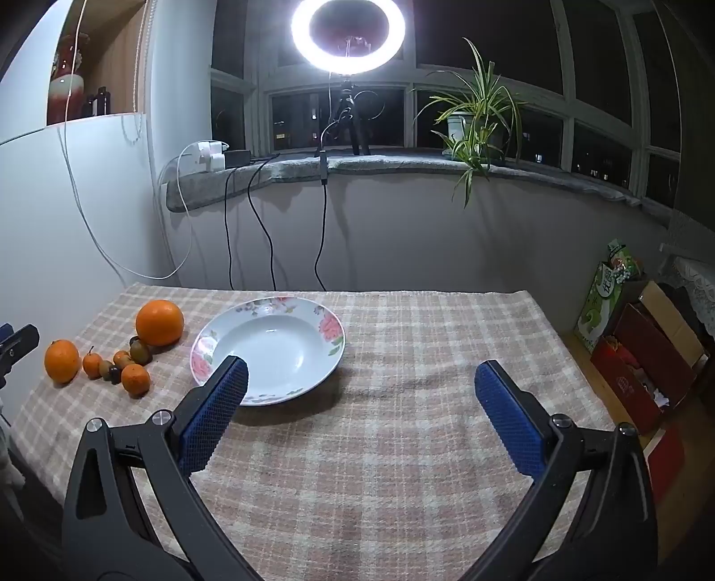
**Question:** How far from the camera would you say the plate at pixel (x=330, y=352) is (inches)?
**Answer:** 11.1 inches

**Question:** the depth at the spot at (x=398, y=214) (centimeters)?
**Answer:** 55.3 centimeters

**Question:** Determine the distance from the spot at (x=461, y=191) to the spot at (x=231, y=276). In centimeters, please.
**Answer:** 57.9 centimeters

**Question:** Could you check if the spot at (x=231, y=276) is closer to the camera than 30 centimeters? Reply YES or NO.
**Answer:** NO

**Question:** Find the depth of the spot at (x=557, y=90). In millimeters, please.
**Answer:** 911 millimeters

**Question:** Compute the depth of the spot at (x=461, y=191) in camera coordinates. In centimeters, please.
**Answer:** 51.8 centimeters

